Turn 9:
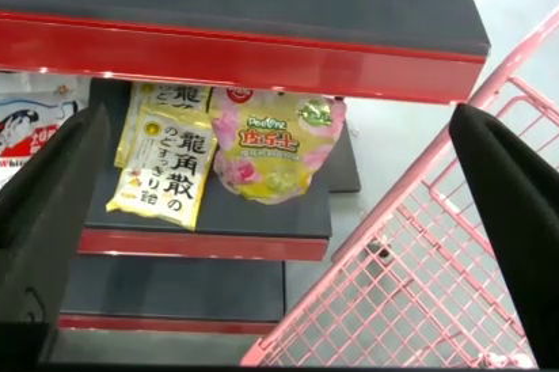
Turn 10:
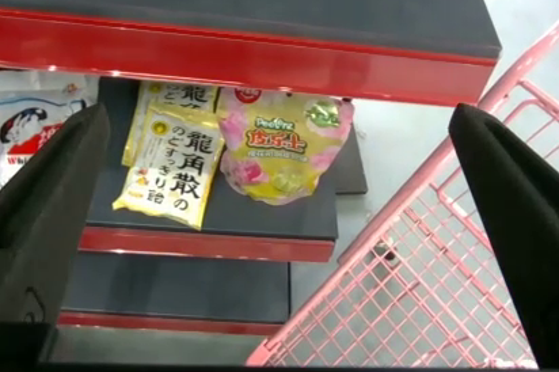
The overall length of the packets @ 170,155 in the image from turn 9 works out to 17.1 cm.
